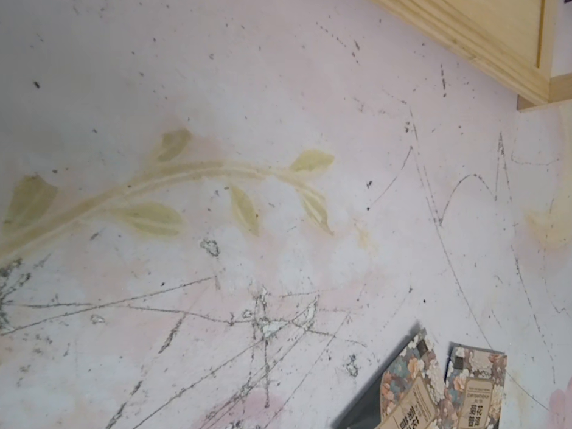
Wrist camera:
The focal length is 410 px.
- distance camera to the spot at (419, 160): 27 cm.
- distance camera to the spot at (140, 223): 17 cm.
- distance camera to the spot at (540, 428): 36 cm.
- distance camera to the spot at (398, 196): 26 cm.
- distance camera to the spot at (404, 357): 25 cm.
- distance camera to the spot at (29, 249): 15 cm.
